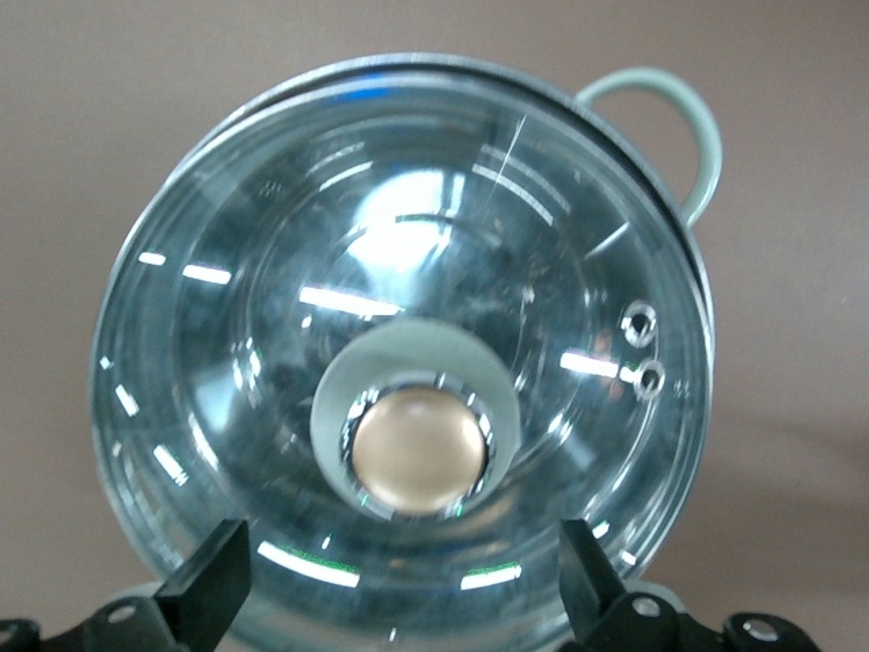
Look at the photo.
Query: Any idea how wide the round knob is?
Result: 0.038 m.
